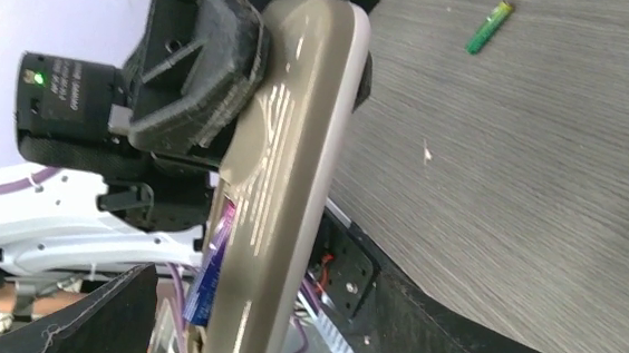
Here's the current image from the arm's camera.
**Question:** Would it be wrong to say the gripper is to the left of the green battery at column 490, row 27 in the wrist camera image?
**Answer:** no

**Question:** Counting items across the picture from one side, which side, right or left, should you count from for the purple battery at column 219, row 248 to be counted before the green battery at column 490, row 27?
**Answer:** left

**Question:** If the camera faces along -z, as in OpenGL, which would have the larger z coordinate, the purple battery at column 219, row 248 or the green battery at column 490, row 27?
**Answer:** the purple battery

**Question:** To make the green battery at column 490, row 27 as far from the camera as the purple battery at column 219, row 248, which way would the green battery at column 490, row 27 need to move, toward the camera or away from the camera?
**Answer:** toward the camera

